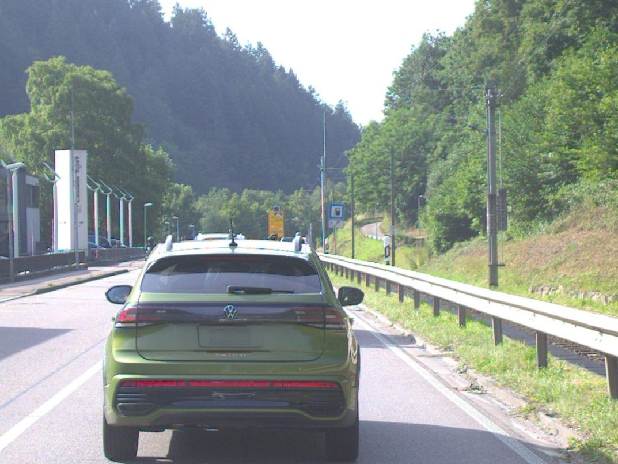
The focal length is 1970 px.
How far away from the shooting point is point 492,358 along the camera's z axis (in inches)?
893

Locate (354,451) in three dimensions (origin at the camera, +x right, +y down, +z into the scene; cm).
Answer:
(28, 135, 1223)

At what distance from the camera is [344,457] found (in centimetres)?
1263

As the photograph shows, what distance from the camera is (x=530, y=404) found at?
1801 centimetres

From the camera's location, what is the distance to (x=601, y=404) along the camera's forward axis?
16.4 m

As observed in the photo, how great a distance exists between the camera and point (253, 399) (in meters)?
12.0

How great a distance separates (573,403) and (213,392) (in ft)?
17.4

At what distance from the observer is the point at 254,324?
12.0 metres

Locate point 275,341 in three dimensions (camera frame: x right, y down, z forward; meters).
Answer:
(-0.21, 0.68, 12.31)

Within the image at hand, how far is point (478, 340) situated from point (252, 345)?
14541mm

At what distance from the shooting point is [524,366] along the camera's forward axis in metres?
21.4

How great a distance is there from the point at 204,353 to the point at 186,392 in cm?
26

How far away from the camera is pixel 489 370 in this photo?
2162 cm

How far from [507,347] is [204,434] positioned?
1270cm

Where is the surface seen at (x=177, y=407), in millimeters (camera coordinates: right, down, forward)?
(-815, 1077, 12173)

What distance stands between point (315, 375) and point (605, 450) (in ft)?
8.01

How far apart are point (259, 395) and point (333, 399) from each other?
47cm

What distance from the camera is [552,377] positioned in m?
19.2
